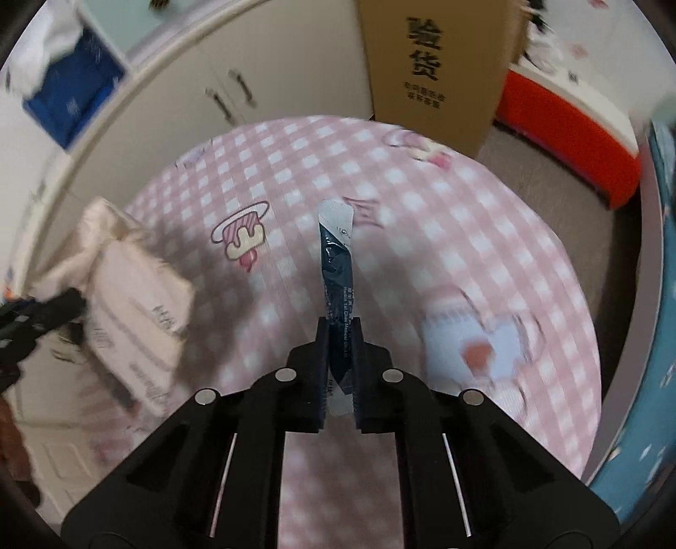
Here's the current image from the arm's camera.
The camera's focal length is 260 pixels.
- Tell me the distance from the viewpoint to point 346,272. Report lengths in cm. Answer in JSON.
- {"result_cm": 12.3}
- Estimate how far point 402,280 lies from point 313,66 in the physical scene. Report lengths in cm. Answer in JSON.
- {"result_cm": 73.3}
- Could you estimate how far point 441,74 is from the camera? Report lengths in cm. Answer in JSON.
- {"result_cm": 60.1}
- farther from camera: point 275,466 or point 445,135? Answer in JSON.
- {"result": "point 445,135"}
